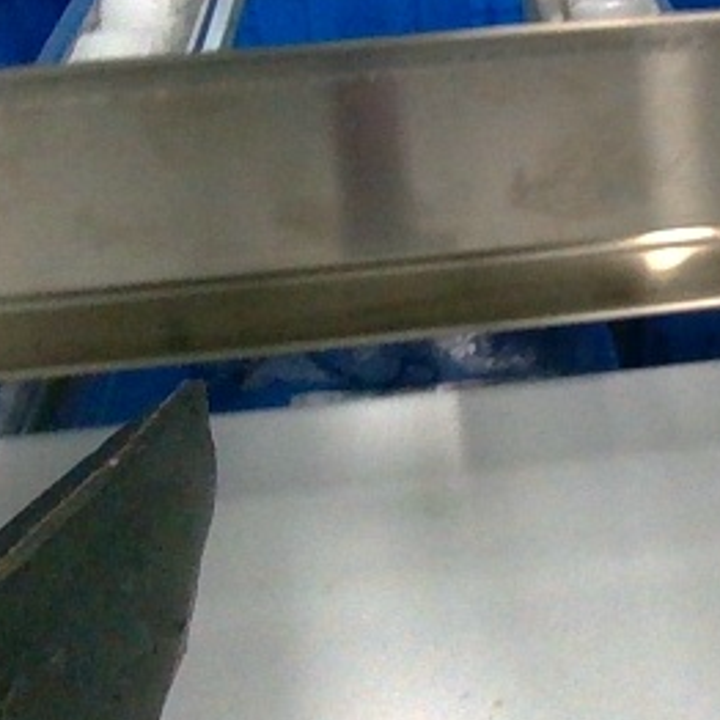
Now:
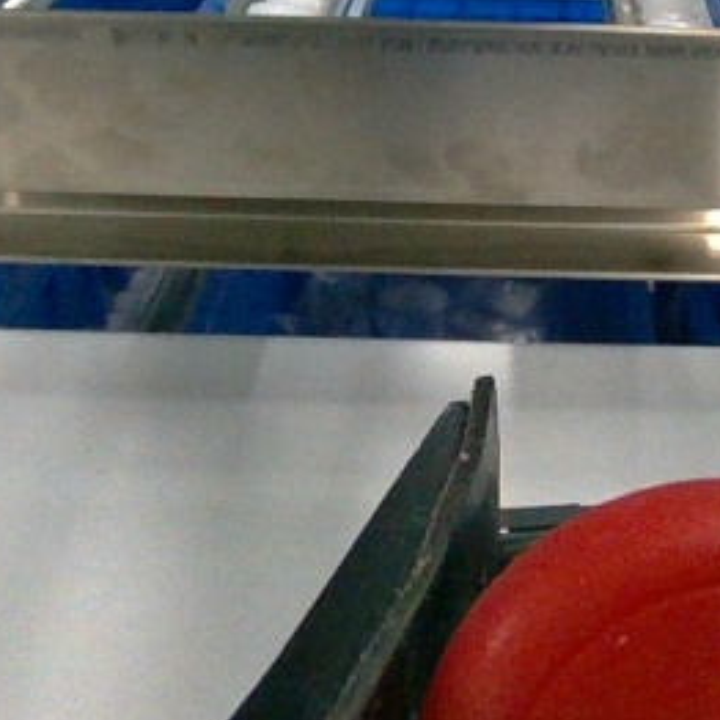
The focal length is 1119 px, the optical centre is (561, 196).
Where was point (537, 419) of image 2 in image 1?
[494, 482]
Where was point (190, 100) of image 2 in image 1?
[6, 178]
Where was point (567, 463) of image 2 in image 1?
[539, 532]
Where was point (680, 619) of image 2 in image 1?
moved
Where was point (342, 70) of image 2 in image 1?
[198, 118]
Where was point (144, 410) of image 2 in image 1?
hidden
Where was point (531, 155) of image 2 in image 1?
[455, 192]
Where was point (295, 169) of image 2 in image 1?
[158, 245]
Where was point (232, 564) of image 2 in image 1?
out of view
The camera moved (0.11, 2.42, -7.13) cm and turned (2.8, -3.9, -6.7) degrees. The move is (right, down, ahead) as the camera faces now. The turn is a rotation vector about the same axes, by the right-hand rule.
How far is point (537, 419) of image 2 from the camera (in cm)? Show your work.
Match in image 1: (494, 482)
Lens distortion: small
Without the rotation = (494, 482) rotated by (-2.8, 3.9, 6.7) degrees = (533, 535)
Shift in y = 535 - 419 = 116 px
Pixels from centre = 535 - 196 = 339 px
Depth = (focal length × move down - pixels from centre × move ahead) / shift = (1119 × 2.42 - 339 × (-7.13)) / 116 = (2707.98 - (-2417.07)) / 116 = 5125.05 / 116 = 44.2 cm
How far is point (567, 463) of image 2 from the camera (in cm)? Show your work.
Match in image 1: (539, 532)
Lens distortion: small
Without the rotation = (539, 532) rotated by (-2.8, 3.9, 6.7) degrees = (572, 592)
Shift in y = 592 - 463 = 129 px
Pixels from centre = 592 - 196 = 396 px
Depth = (focal length × move down - pixels from centre × move ahead) / shift = (1119 × 2.42 - 396 × (-7.13)) / 129 = (2707.98 - (-2823.48)) / 129 = 5531.46 / 129 = 42.9 cm
